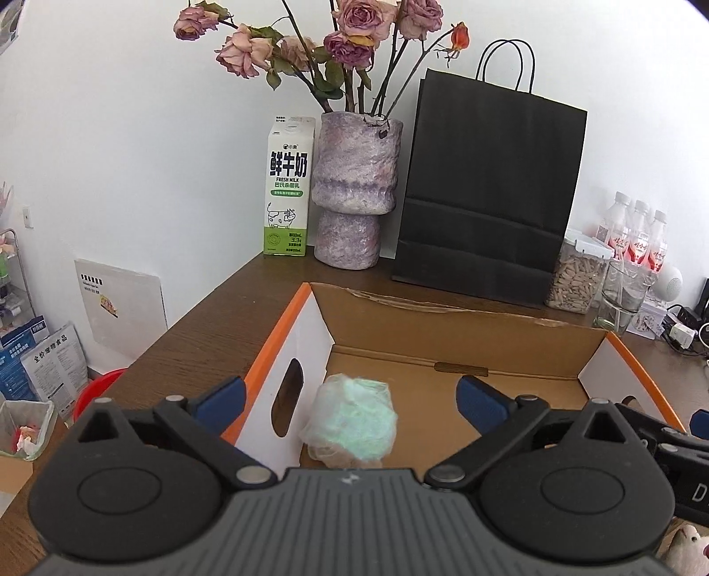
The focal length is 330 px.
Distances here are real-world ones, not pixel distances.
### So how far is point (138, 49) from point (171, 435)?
Taking depth into account, point (138, 49) and point (171, 435) are 89.0 centimeters apart.

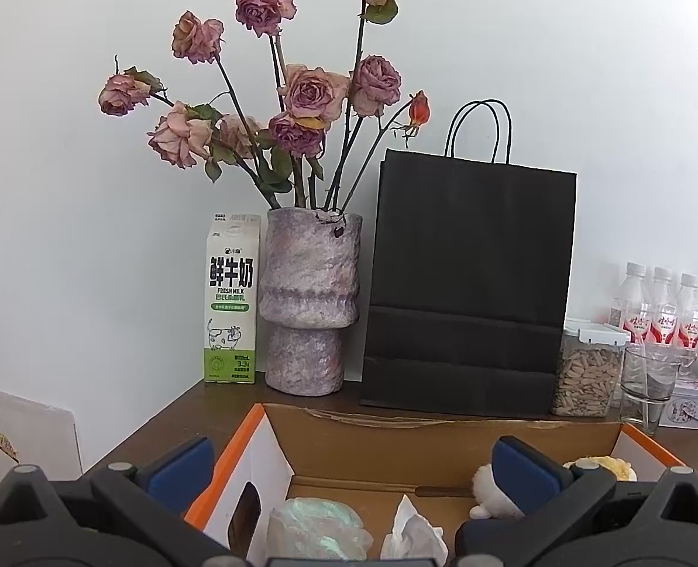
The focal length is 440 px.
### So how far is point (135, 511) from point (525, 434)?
Taking depth into account, point (135, 511) and point (525, 434) are 33.4 centimeters apart.

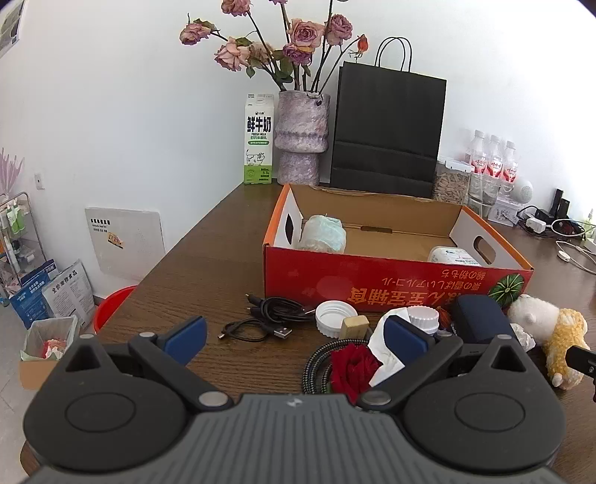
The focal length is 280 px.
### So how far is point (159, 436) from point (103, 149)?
Taking depth into account, point (159, 436) and point (103, 149) are 111.2 centimeters apart.

